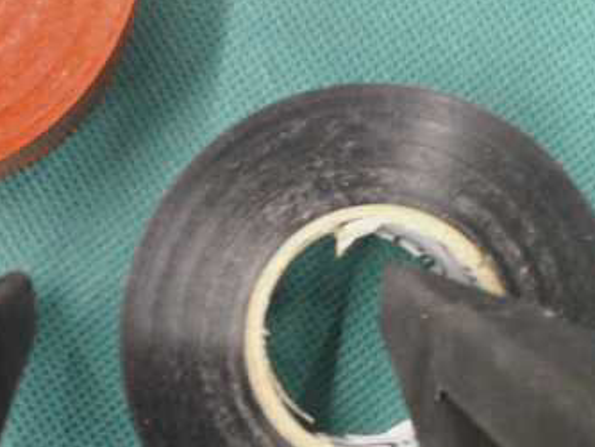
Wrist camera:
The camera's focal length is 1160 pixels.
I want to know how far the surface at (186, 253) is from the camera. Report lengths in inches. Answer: 6.1 in
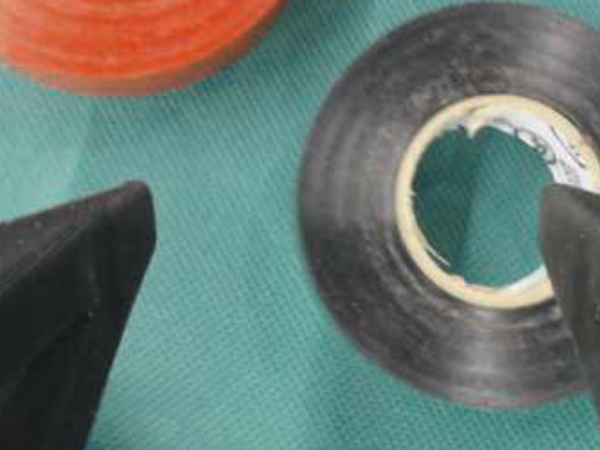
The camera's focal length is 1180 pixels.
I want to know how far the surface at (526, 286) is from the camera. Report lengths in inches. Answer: 7.8 in
